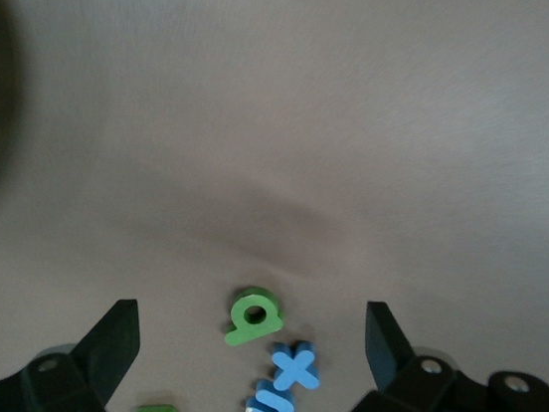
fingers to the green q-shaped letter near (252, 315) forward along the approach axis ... 3.8 cm
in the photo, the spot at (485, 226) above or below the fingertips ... above
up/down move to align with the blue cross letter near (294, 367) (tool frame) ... down: 4.1 cm
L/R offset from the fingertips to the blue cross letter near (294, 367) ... right: 2.0 cm
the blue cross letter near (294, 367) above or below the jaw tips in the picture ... below
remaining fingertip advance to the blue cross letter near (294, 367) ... 3.5 cm
